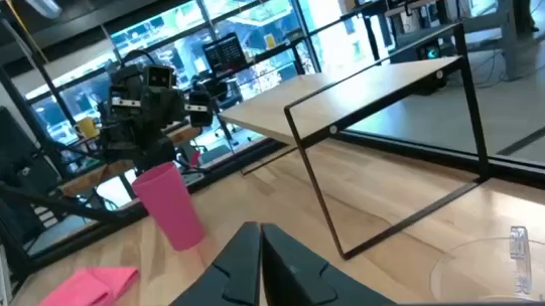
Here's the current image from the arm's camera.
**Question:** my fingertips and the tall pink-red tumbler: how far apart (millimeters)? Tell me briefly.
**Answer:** Approximately 399 mm.

